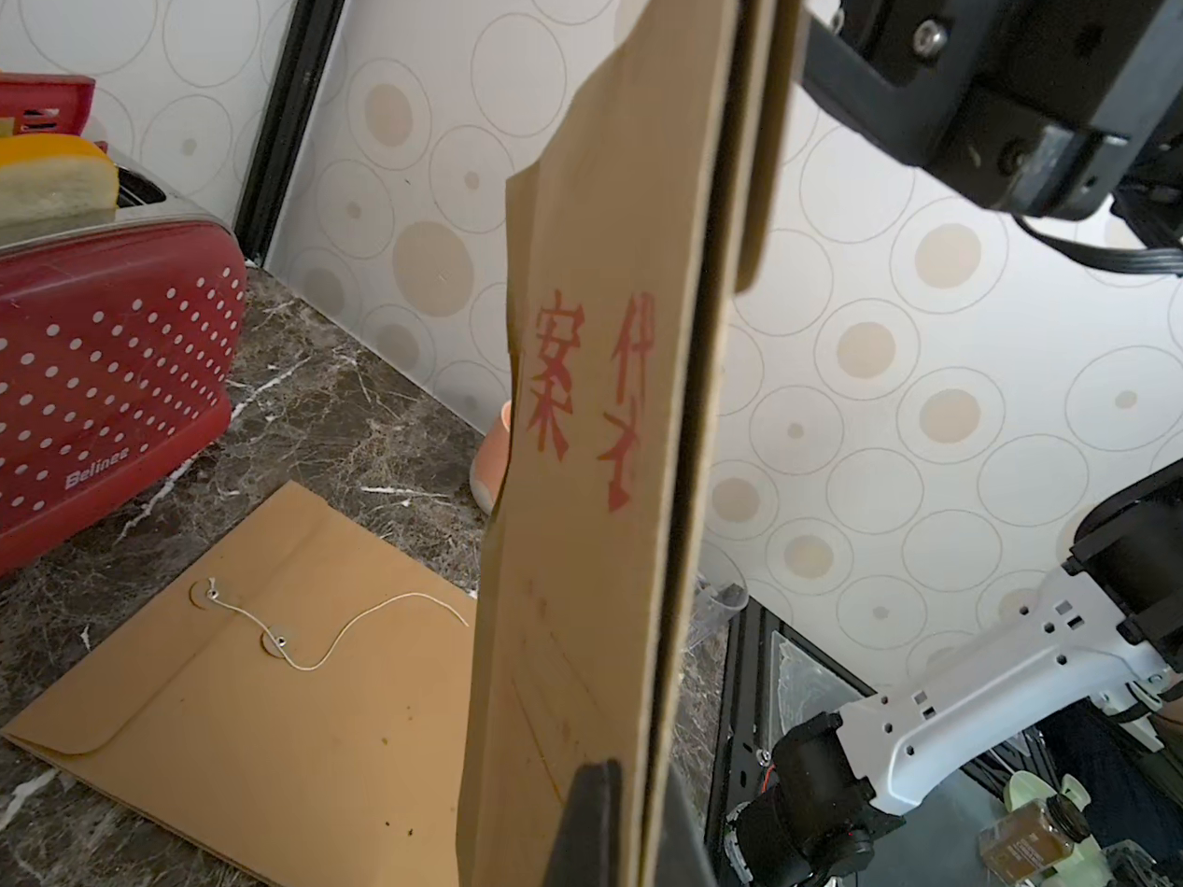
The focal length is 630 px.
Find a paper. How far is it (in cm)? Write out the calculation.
Location: (303, 772)
Opposite edges: (226, 860), (398, 551)
Size in pixels = √((398 − 226)² + (860 − 551)²) = 354 px
Physical size ≈ 23.1 cm
Depth = focal length × physical size ÷ size in pixels = 630 × 23.1 ÷ 354 = 41.1 cm
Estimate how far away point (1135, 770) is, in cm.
130.8
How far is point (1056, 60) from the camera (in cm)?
13.6
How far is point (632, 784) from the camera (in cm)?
7.0
